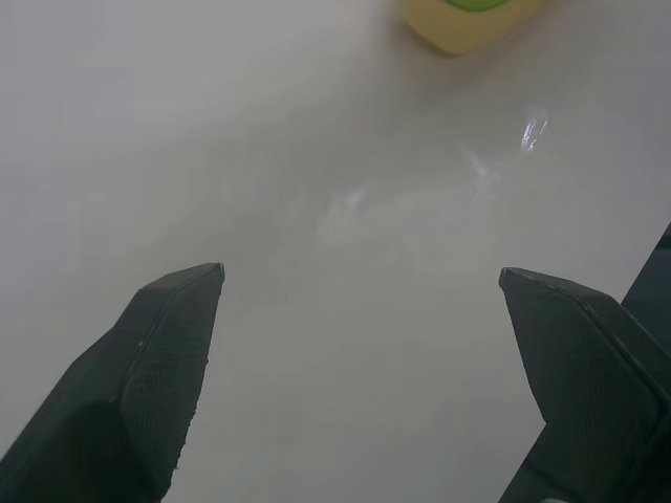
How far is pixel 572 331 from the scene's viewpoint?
0.072 metres

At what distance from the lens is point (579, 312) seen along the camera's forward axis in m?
0.071

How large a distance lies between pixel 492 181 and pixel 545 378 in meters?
0.146

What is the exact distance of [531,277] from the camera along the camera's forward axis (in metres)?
0.089

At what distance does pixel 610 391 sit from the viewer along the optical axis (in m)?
0.062

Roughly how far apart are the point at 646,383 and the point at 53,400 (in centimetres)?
8.3

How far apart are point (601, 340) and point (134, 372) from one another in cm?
7.2

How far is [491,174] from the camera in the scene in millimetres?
208

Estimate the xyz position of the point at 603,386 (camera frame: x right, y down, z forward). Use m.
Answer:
(0.041, 0.021, 0.063)

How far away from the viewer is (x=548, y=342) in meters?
0.079

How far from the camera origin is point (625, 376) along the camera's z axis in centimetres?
6.0

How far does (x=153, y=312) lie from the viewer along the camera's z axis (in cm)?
6.9

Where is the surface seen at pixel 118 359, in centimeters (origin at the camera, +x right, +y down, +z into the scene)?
(-3.2, 1.6, 6.1)

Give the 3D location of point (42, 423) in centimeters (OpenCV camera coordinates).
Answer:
(-4.0, 2.3, 5.5)

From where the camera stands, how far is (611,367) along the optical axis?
6.3 cm

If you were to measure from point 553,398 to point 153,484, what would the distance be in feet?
0.228
